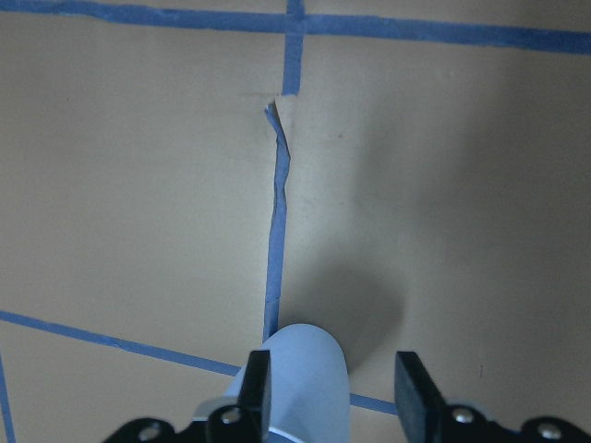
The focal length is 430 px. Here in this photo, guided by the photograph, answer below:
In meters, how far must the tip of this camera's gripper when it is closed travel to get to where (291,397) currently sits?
0.051

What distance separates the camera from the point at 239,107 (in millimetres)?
252

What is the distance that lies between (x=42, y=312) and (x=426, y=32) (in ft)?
1.108

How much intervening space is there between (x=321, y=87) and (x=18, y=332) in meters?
0.317

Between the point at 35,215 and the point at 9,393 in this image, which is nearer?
the point at 35,215

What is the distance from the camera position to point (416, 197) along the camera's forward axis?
246mm

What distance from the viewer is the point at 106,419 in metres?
0.361

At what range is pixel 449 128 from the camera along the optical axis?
9.08 inches

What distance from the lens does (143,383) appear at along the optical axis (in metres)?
0.339

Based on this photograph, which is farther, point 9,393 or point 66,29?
point 9,393

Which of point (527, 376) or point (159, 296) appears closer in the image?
point (527, 376)

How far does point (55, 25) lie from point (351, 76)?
0.184 metres

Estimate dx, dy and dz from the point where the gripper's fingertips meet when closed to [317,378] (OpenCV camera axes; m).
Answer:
(-0.002, 0.024, 0.064)

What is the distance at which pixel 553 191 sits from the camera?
229 millimetres

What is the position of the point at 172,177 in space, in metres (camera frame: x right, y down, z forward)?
(-0.081, -0.029, 0.276)

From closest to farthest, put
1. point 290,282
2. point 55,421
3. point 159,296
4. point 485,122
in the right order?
point 485,122 < point 290,282 < point 159,296 < point 55,421

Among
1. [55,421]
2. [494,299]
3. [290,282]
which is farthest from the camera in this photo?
[55,421]

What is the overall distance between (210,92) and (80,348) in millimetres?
233

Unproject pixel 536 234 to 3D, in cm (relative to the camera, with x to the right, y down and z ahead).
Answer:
(13.3, 0.7, 23.8)

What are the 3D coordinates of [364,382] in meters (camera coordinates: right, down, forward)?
(0.045, 0.109, 0.293)

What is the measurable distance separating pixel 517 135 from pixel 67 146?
276 millimetres

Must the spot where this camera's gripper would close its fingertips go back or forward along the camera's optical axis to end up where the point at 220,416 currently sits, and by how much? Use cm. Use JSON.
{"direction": "back", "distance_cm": 5.0}

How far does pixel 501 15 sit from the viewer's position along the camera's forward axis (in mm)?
209

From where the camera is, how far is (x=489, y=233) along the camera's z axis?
0.799ft

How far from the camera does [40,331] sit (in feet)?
1.136

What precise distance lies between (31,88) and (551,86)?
30.8 cm

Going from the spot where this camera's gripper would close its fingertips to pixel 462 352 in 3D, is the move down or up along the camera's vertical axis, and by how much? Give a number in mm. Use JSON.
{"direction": "down", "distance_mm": 24}
